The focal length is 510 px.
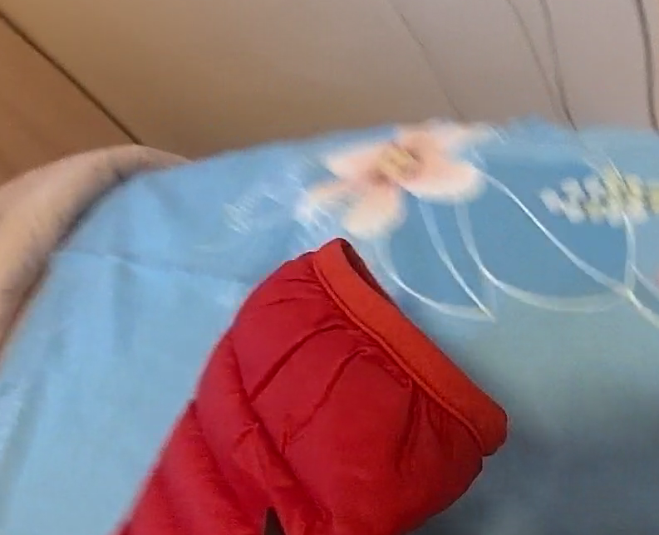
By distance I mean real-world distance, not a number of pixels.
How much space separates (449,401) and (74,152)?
4.620ft

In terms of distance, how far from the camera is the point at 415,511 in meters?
0.09

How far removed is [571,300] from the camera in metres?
0.17

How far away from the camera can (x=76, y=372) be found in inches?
13.47

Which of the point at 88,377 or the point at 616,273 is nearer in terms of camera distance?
the point at 616,273

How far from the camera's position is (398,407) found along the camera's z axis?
0.10 meters

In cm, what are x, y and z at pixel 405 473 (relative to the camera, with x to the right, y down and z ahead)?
(1.5, 3.8, 8.9)

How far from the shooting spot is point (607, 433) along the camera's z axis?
13.2cm

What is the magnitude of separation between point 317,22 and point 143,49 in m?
0.46

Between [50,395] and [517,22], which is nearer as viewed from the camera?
[50,395]

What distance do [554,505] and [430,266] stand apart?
11.3 centimetres

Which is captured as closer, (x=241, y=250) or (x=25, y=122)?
(x=241, y=250)

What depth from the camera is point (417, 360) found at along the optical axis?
103 mm

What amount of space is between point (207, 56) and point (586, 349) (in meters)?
0.90

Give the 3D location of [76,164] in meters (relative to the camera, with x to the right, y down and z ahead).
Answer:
(-0.317, -0.148, 0.598)

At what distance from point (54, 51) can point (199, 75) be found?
523 mm

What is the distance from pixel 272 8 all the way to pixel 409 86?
0.769 ft

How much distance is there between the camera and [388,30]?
636mm

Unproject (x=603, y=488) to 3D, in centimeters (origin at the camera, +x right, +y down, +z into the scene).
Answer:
(8.0, 5.8, 12.2)

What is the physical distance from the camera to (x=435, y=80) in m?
0.67

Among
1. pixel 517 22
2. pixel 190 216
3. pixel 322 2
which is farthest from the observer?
pixel 322 2

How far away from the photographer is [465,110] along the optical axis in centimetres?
67.5

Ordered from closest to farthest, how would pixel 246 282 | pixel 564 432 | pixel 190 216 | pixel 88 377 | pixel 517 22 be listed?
pixel 564 432
pixel 246 282
pixel 88 377
pixel 190 216
pixel 517 22
